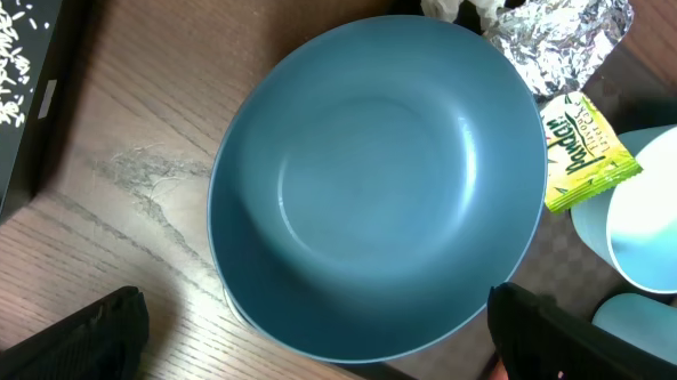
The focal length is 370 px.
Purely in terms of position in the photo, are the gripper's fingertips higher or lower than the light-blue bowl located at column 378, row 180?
Lower.
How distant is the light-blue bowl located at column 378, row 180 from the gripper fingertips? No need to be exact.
Roughly 17 centimetres.
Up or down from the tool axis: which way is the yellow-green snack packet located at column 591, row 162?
Down.
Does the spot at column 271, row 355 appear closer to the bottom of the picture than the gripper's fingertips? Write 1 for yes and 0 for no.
1.
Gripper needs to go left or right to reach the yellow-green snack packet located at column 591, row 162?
Right.
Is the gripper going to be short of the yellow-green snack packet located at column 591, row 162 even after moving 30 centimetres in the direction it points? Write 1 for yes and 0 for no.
0
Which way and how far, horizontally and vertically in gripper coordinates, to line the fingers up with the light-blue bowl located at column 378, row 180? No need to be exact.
Right: 4 centimetres / down: 4 centimetres.
